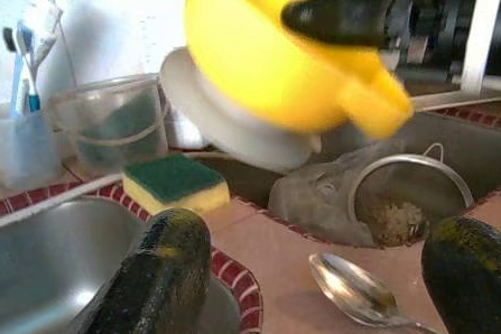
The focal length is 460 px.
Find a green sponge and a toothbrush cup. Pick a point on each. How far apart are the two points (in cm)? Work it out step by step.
Green sponge: pixel (175, 183), depth ≈ 42.3 cm
Toothbrush cup: pixel (14, 144), depth ≈ 45.0 cm
Difference across the image ≈ 17.3 cm
Depth difference = 45.0 - 42.3 = 2.7 cm
Distance = √(difference across the image² + depth difference²) = √(17.3² + 2.7²) = 17.5 cm
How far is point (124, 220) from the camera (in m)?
0.452
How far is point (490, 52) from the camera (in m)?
0.219
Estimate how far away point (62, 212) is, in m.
0.463
